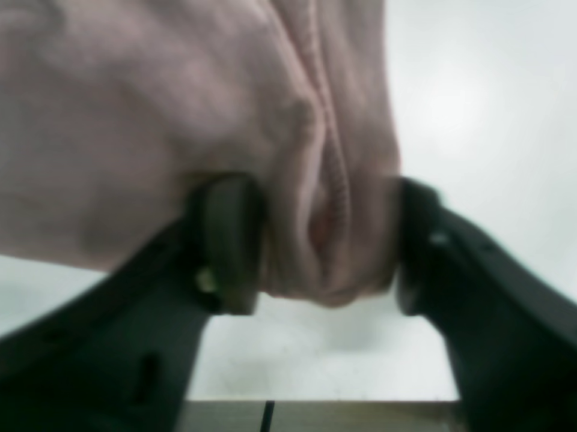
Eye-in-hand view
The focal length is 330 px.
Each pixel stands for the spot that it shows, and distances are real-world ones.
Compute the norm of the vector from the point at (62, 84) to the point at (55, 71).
Around 0.4 centimetres, point to point.

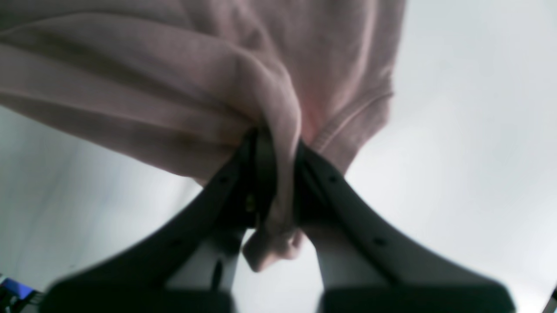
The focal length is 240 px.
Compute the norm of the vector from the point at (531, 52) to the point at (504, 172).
Around 10.4 centimetres, point to point.

